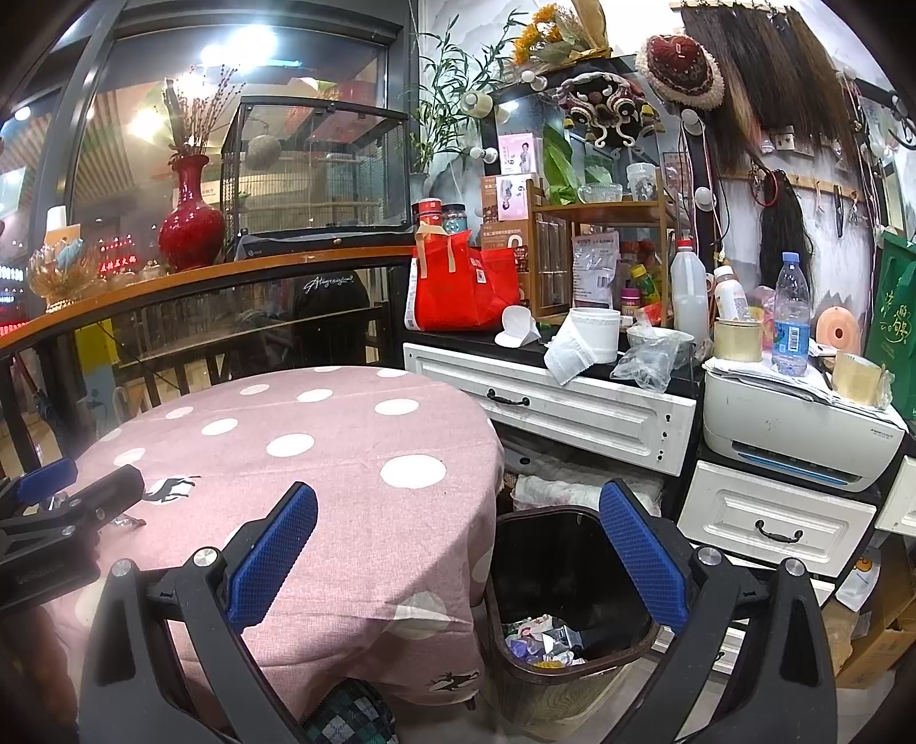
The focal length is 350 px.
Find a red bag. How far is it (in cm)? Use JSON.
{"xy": [462, 288], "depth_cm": 83.7}
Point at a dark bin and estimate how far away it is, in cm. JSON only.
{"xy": [558, 564], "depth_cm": 55.7}
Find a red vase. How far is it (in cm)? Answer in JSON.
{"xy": [192, 233], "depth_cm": 71.1}
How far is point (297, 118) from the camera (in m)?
0.765
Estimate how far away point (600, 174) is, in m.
0.915
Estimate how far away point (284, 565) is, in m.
0.079
